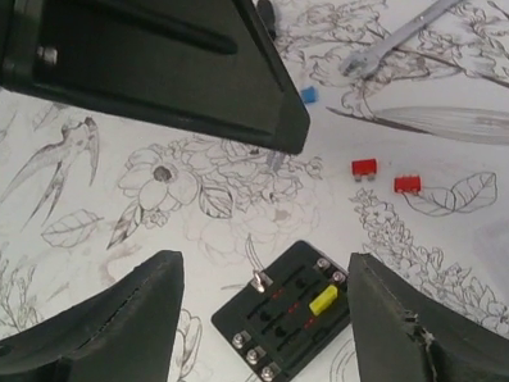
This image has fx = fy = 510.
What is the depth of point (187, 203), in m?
0.420
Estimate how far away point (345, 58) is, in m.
0.474
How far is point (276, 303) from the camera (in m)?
0.315
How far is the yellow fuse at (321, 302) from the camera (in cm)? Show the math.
Actual size ≈ 2.0 cm
Endpoints: (312, 312), (336, 289)
Size in pixels = √((336 − 312)² + (312 − 289)²) = 33 px
Distance = focal length × actual size / size in pixels = 510 × 2.0 / 33 = 30.9 cm
